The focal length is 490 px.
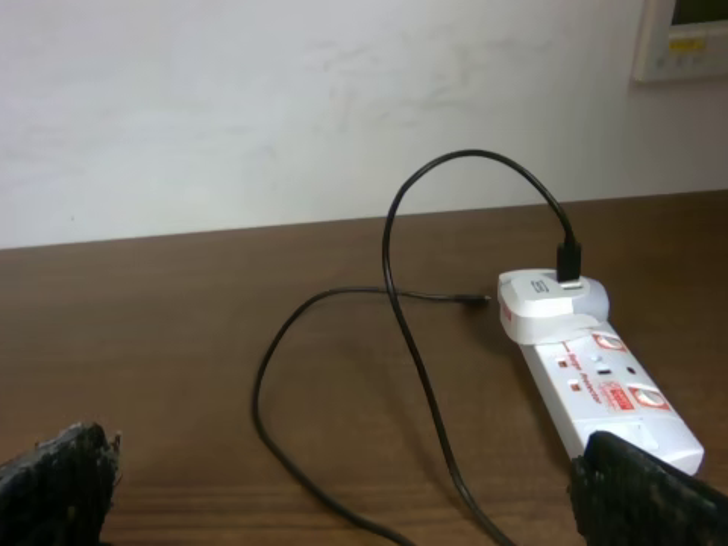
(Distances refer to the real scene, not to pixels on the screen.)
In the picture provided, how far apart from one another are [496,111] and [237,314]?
1.230 feet

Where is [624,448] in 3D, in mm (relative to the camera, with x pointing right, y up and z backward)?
(44, -30, -84)

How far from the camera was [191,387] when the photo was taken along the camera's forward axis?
37.3 cm

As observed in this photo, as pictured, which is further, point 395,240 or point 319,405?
point 395,240

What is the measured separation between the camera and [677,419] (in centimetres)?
28.5

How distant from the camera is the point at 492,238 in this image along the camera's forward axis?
1.833ft

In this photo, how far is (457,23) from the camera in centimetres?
53.1

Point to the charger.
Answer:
(390, 288)

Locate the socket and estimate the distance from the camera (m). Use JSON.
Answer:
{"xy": [608, 390], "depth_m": 0.304}

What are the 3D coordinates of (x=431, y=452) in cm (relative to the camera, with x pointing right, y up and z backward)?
(4.2, -11.1, -30.6)

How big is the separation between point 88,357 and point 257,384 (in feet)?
0.538

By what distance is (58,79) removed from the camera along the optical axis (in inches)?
21.08

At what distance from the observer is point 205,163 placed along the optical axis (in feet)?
1.938

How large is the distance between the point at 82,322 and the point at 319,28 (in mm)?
389

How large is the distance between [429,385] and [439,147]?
335 millimetres

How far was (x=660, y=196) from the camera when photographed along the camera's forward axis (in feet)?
2.083

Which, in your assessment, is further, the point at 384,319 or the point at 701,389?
the point at 384,319

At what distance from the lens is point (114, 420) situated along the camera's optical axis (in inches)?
13.61

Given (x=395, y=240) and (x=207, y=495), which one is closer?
(x=207, y=495)
